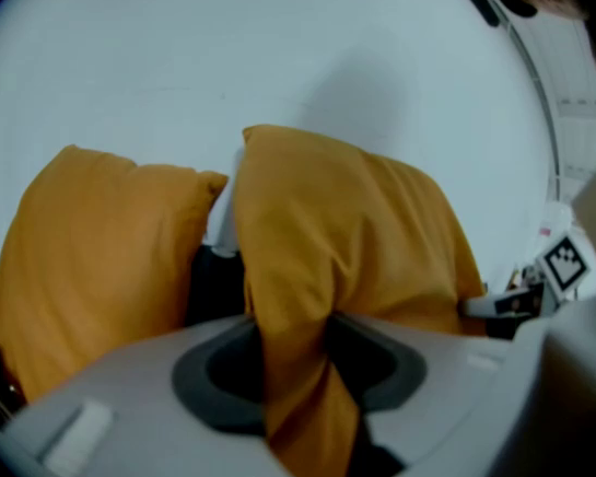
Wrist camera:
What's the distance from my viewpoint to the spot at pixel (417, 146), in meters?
0.299 m
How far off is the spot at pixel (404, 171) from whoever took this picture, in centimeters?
17.6 cm
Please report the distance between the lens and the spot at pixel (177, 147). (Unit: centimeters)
22.3 cm
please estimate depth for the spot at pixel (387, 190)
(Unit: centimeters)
15.5 cm
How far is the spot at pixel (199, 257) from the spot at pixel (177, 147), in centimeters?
19.7 cm
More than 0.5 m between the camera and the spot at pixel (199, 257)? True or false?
false
